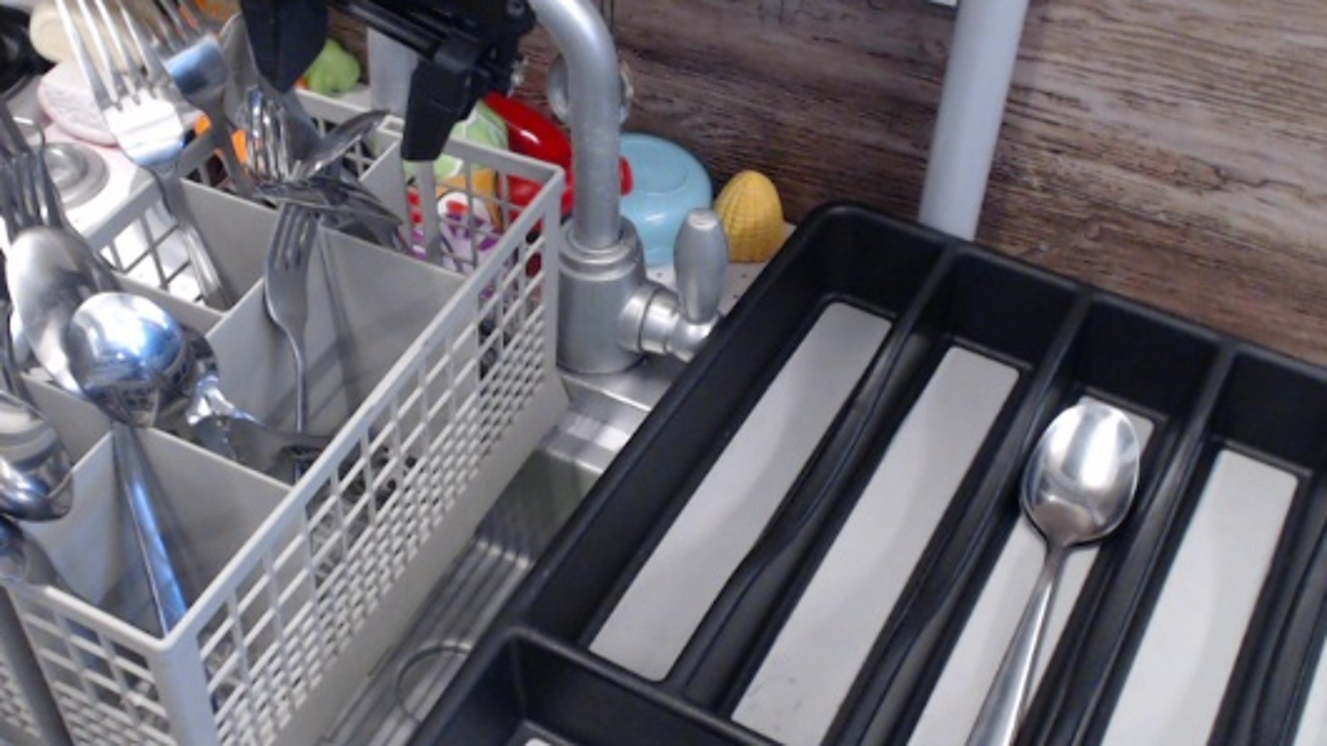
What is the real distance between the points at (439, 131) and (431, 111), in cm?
0.8
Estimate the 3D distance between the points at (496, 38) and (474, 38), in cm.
1.9
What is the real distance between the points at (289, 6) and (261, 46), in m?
0.016
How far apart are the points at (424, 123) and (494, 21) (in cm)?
4.7
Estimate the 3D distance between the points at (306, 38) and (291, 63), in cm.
1.0
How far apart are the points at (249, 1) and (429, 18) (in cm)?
5.6
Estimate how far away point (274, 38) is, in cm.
46.4
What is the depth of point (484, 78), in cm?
44.8
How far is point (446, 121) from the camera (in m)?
0.458
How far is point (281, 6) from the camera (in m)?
0.457
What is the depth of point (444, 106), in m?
0.451
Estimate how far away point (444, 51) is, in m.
0.438
